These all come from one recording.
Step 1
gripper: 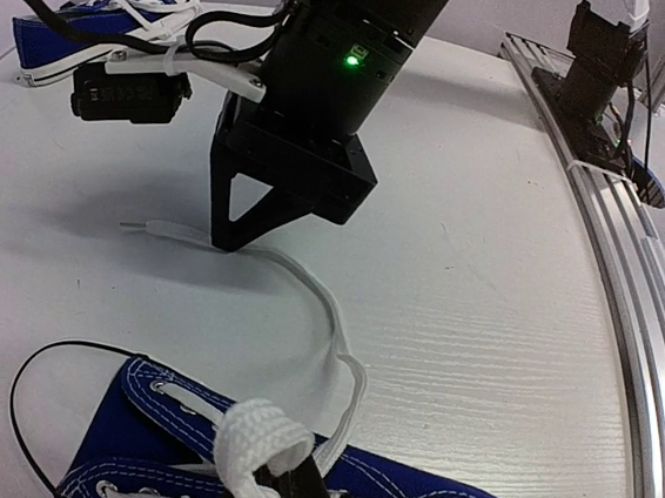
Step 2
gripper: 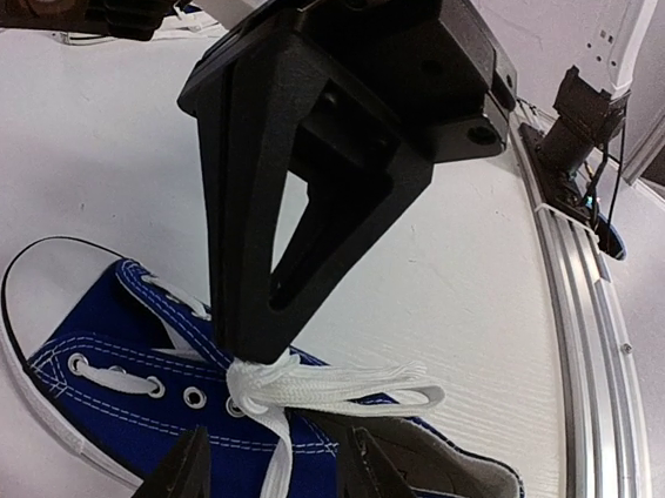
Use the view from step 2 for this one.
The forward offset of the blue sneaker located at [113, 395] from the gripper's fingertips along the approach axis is 4.1 cm.
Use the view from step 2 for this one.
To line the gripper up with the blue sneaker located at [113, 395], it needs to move 6.7 cm left.
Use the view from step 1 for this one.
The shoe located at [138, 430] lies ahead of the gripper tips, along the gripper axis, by 3.0 cm.
